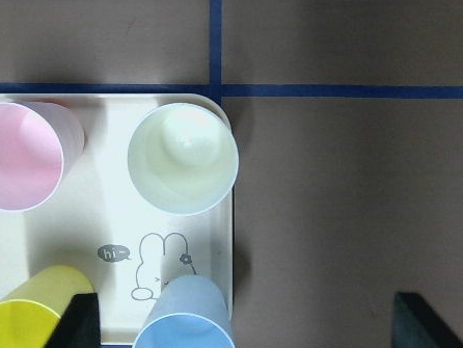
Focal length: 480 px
how much do we shift the wrist sideways to center the fingers on the blue cup at 184,344
(Unit: cm) Round it. Return JSON. Count right as positive.
Answer:
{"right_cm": -4}
how much do we shift the wrist sideways to center the fingers on the pale green cup at 184,156
(Unit: cm) Round it. Return JSON. Count right as positive.
Answer:
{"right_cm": -4}
In the direction the gripper is pointing, how far off is the pale green cup at 184,156, in cm? Round it. Return JSON.
Answer:
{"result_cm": 25}
Along the approach direction, how far must the gripper still advance to reach the blue cup at 184,344, in cm? Round it. Return JSON.
Answer:
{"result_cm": 24}
